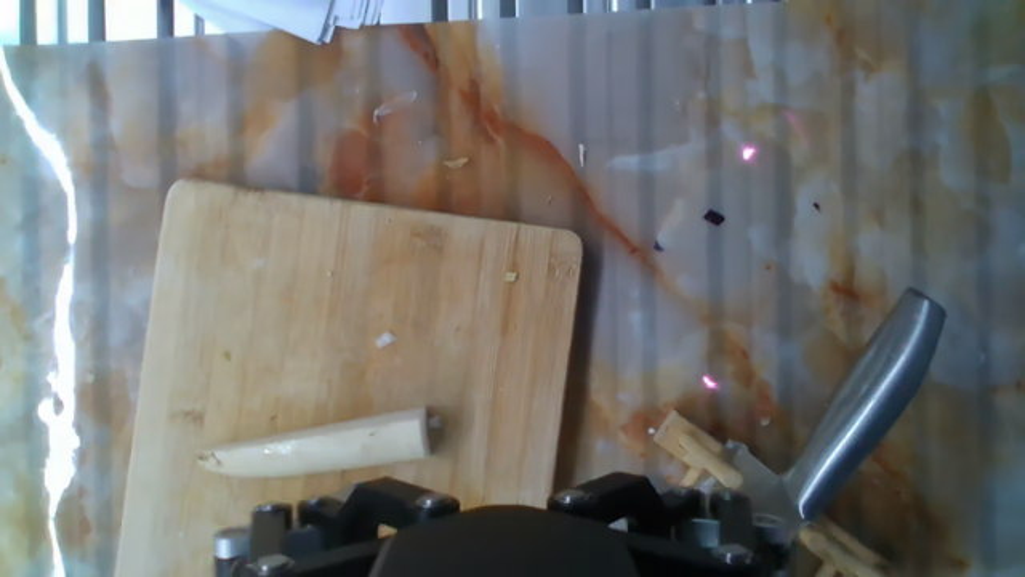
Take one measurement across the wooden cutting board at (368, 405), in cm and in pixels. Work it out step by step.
Actual span ≈ 23.2 cm
Edges: (143, 376), (557, 430)
Span in the image = √((557 − 143)² + (430 − 376)²) = 418 px
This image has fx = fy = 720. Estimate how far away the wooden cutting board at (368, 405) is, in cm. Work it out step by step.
Distance from the camera = focal length × actual span ÷ span in the image = 720 × 23.2 ÷ 418 = 40.0 cm
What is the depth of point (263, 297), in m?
0.41
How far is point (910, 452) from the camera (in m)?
0.43
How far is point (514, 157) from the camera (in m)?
0.43
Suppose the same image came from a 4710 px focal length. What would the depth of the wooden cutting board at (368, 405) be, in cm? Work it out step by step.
Distance from the camera = focal length × actual span ÷ span in the image = 4710 × 23.2 ÷ 418 = 261.4 cm
